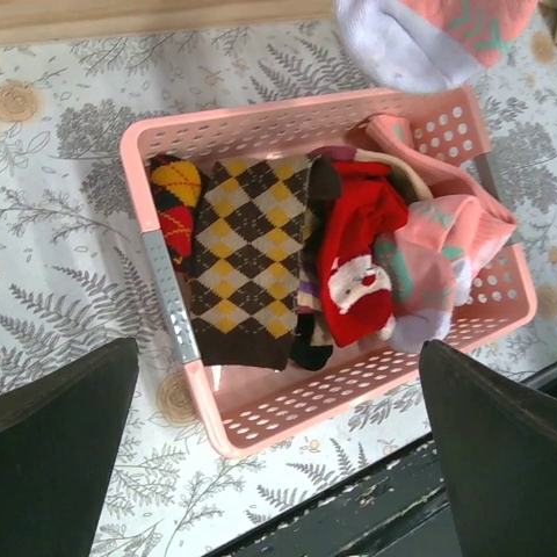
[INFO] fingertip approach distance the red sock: 214mm
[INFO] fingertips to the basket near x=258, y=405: 234mm
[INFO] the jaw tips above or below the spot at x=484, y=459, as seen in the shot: above
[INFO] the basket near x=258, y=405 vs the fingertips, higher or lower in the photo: lower
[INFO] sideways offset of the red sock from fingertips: 66mm to the right
